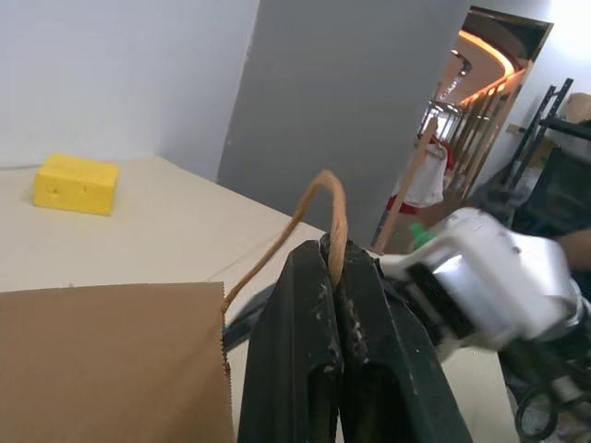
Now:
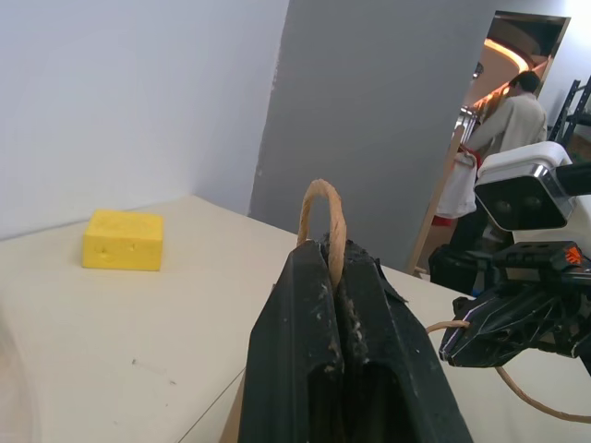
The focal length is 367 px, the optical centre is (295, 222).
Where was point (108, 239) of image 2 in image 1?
[60, 180]
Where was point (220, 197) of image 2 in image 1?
[187, 162]
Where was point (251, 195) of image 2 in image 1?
[220, 163]
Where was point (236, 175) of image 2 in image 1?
[205, 142]
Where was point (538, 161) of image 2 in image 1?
moved
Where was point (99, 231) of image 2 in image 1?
[52, 172]
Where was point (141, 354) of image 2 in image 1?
[79, 283]
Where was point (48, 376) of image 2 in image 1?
out of view
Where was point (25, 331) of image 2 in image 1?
out of view
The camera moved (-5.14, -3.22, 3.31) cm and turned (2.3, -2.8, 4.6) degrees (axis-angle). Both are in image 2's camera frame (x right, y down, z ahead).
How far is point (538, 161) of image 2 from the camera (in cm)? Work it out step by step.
In image 1: it moved, so can't triangulate
Depth ≈ 18.0 cm
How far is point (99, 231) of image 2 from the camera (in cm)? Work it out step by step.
In image 1: (52, 172)
Lens distortion: small
Corrected for the turn = (52, 172) rotated by (-2.3, 2.8, -4.6) degrees = (75, 206)
Shift in y = 206 - 231 = -25 px
Pixels from centre = 206 - 222 = -16 px
Depth = (focal length * move down - pixels from centre * move ahead) / shift = (367 * (-3.22) - (-16) * 3.31) / (-25) = (-1181.74 - (-52.96)) / (-25) = -1128.78 / (-25) = 45.2 cm
